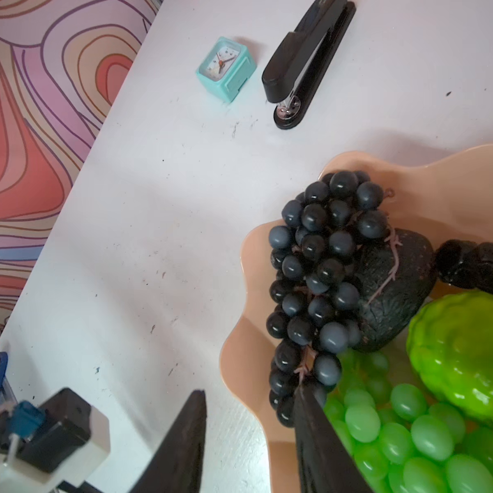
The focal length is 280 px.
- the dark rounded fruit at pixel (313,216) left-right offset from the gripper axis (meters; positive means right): 0.04
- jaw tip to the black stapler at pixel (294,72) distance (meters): 0.29
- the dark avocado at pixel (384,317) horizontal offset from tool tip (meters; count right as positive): 0.09
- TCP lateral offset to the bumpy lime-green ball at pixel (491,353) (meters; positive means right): 0.12
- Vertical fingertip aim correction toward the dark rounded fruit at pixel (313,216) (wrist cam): up
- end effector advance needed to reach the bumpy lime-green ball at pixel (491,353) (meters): 0.04
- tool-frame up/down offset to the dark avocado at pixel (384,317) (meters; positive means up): -0.04
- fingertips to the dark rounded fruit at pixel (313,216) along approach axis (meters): 0.11
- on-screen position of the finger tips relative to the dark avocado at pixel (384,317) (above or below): below
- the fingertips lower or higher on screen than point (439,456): higher
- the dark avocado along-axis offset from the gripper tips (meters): 0.08
